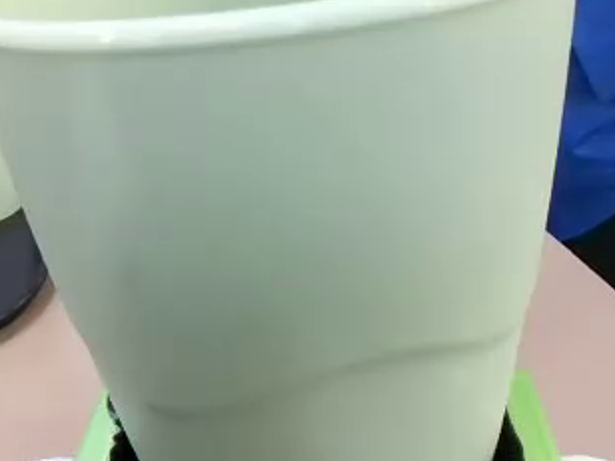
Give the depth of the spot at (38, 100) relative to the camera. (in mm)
64 mm, roughly.
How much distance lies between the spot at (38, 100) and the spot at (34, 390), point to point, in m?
Around 0.334 m.
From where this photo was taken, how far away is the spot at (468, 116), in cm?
Somewhere near 6.5 cm.
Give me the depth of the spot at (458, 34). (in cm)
Estimated at 5.9 cm.
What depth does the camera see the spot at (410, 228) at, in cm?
I'd estimate 7.0 cm.
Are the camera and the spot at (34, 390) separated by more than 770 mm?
No
